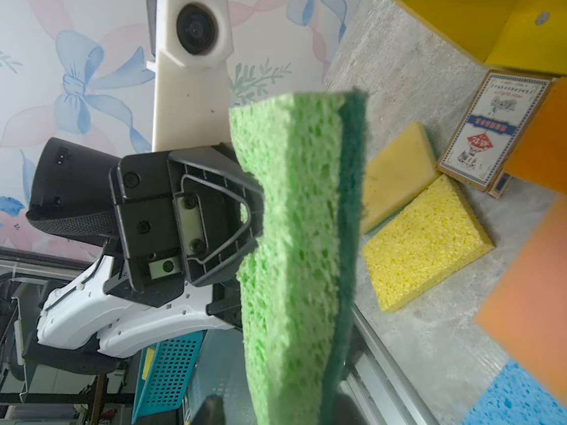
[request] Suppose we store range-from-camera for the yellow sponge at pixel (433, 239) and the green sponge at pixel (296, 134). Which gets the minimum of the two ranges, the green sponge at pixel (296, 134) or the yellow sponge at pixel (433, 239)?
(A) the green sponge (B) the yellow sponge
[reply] A
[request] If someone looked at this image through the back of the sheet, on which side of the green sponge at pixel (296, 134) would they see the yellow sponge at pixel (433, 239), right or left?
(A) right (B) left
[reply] B
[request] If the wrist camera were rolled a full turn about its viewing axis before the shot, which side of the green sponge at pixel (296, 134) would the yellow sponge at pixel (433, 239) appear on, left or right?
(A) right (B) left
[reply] A
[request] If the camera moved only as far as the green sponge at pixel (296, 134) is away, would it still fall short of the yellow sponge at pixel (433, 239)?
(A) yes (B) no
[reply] A
